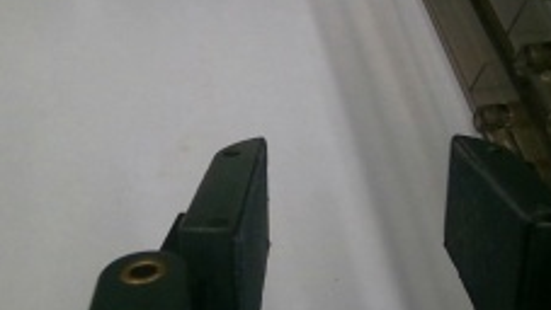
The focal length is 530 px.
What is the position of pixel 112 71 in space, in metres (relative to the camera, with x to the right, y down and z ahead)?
(-0.065, -0.034, 0.217)

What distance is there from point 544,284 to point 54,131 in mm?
180

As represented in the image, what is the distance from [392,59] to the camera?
22.6cm

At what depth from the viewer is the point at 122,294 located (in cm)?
6.4

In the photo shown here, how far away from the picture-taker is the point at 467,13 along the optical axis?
205 mm

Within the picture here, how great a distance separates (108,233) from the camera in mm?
183

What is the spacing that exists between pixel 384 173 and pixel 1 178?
13.8 cm

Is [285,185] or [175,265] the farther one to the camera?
[285,185]

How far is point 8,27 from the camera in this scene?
0.745ft

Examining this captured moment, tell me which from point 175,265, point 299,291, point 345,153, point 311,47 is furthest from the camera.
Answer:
point 311,47

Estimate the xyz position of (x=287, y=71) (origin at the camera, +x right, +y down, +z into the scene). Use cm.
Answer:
(0.5, -3.5, 22.1)

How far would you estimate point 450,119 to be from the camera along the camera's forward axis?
0.690 feet

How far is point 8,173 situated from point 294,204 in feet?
0.34

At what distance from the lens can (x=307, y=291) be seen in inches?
6.87

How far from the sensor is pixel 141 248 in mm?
181

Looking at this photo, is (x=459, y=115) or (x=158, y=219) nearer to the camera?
(x=158, y=219)

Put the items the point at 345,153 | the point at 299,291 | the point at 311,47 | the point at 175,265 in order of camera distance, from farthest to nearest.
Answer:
the point at 311,47
the point at 345,153
the point at 299,291
the point at 175,265

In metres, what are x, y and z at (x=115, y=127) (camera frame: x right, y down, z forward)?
(-0.060, -0.011, 0.205)

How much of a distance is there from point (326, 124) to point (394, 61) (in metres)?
0.05

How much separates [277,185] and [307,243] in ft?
0.08

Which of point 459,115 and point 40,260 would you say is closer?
point 40,260

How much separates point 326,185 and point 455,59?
0.08 m

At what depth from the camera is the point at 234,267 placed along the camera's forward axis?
0.07m
